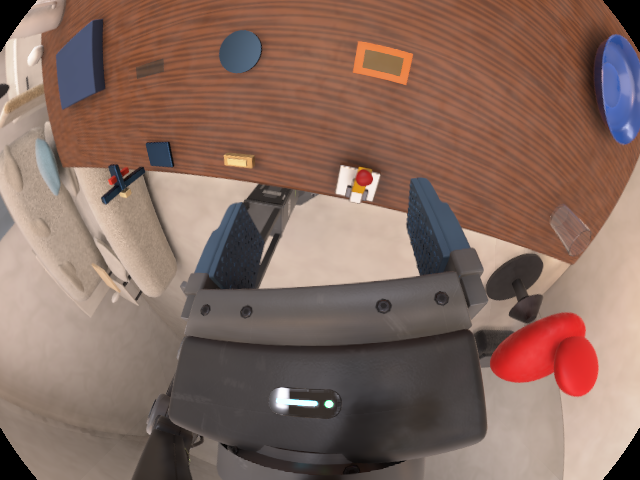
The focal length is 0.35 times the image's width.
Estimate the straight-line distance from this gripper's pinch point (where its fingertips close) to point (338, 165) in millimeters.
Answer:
263

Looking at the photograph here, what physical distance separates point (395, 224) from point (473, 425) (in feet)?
4.665

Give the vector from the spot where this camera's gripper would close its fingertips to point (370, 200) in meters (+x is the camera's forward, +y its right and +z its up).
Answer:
(0.242, 0.082, 0.052)

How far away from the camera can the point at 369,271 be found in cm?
171.2

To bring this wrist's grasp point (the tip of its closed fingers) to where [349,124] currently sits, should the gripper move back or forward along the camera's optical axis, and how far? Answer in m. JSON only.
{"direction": "forward", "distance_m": 0.185}

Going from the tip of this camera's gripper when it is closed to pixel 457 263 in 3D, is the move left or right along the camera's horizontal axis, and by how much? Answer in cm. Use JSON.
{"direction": "right", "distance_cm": 4.4}

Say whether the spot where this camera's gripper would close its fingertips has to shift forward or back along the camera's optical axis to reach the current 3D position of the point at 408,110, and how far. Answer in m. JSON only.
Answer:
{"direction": "forward", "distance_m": 0.151}

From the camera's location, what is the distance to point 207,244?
105 mm

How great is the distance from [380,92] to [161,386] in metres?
6.984

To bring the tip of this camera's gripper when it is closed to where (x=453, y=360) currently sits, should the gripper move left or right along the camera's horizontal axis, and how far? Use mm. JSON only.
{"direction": "right", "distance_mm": 29}

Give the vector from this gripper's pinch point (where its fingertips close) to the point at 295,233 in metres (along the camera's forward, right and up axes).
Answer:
(1.443, -0.178, 0.030)

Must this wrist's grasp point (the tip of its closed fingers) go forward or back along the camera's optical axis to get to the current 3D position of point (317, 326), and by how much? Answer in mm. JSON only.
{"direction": "back", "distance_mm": 70}

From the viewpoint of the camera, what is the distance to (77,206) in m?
1.319

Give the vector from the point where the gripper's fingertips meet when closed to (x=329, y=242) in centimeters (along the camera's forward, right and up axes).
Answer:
(144.6, 6.2, -3.3)

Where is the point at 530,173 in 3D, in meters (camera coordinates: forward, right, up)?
(0.280, 0.405, 0.128)

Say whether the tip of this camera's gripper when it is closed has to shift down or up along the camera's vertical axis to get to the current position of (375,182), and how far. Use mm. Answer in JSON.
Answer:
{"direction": "up", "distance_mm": 78}

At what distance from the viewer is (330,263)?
5.653 feet

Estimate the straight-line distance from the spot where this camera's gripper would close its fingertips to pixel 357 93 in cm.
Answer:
25.6

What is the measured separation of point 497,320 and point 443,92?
9.369ft

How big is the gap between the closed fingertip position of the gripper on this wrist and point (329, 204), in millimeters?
1250
